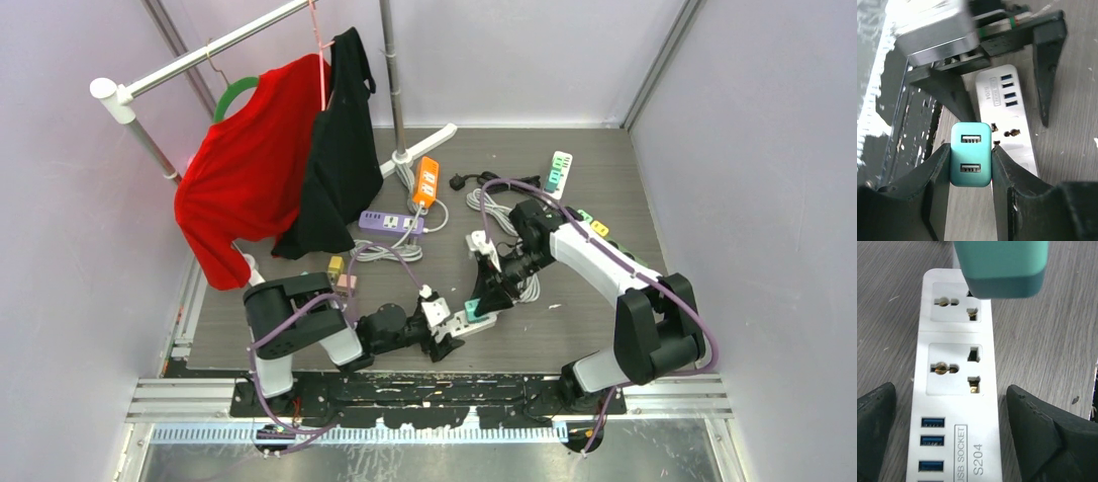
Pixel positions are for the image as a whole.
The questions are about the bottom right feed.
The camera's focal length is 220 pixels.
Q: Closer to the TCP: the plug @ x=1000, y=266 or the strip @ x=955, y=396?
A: the strip
